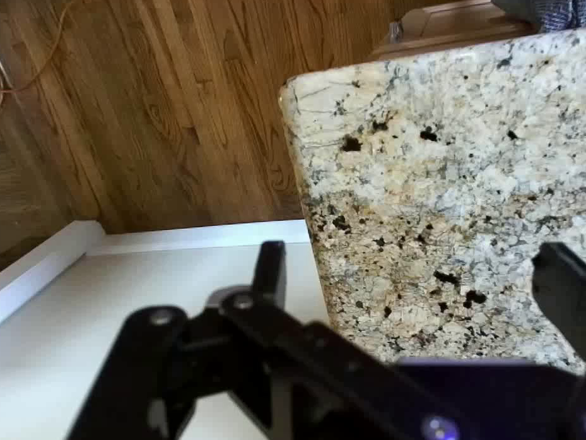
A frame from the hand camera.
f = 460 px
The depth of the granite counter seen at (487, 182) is 17.8 inches.
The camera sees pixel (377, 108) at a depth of 17.7 inches.
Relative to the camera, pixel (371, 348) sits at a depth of 23.7 inches.
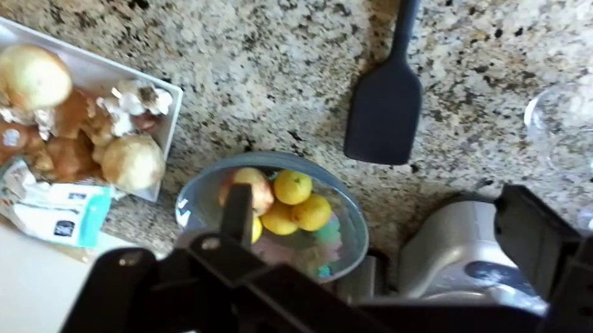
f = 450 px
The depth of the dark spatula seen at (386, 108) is 23.6 inches.
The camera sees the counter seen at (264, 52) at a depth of 23.2 inches.
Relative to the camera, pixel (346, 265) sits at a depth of 28.0 inches.
